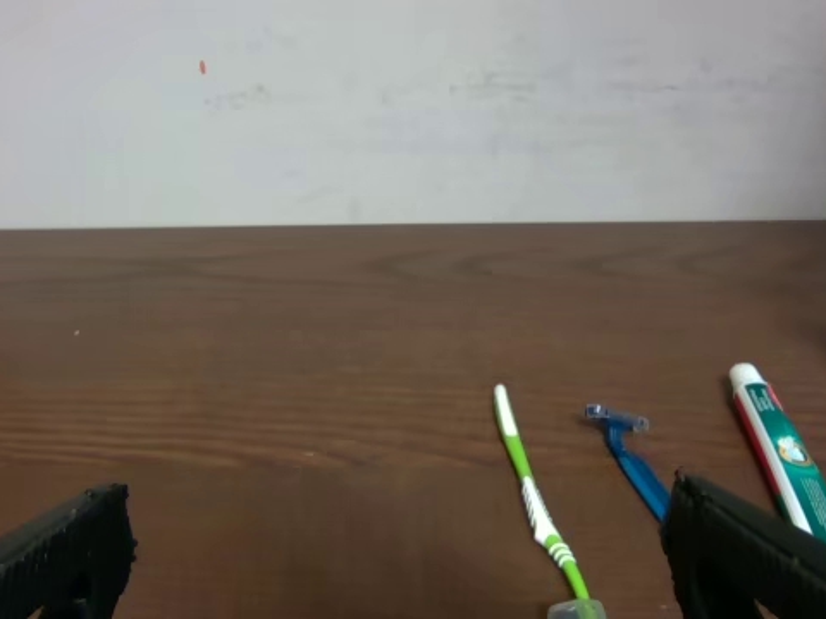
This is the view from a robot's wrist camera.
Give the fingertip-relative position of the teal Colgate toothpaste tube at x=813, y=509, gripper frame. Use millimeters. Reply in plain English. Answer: 209 mm right, 134 mm down and 129 mm forward from the fingertips.
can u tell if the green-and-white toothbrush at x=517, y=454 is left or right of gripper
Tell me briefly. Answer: Confirmed: right.
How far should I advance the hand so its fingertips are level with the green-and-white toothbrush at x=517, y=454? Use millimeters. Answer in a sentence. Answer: The green-and-white toothbrush at x=517, y=454 is 176 mm ahead.
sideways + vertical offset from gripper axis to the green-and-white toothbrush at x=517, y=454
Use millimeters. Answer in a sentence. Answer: To center the green-and-white toothbrush at x=517, y=454 on the tool axis, the gripper moves 74 mm right and 139 mm down.
